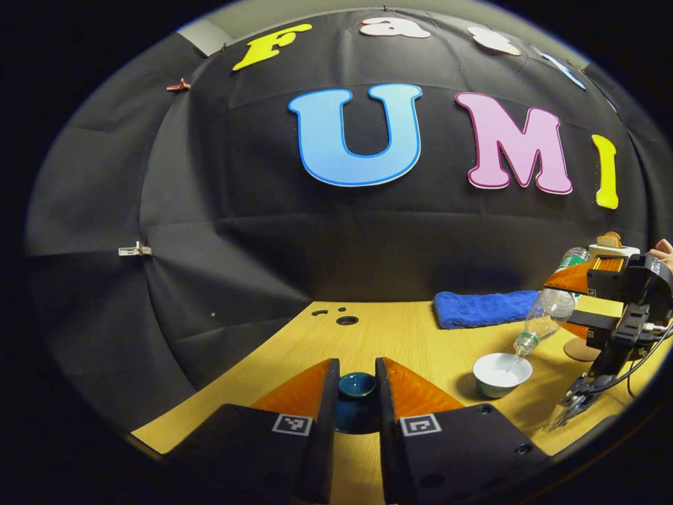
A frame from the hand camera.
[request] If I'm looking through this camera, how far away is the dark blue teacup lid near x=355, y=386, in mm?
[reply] 107mm
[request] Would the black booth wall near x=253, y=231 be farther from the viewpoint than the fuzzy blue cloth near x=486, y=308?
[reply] yes
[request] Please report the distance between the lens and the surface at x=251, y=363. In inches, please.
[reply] 12.6in
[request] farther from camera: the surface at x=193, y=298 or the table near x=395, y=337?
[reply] the surface at x=193, y=298
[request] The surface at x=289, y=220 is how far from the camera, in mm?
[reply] 555mm
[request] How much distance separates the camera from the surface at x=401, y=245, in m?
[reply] 0.521m
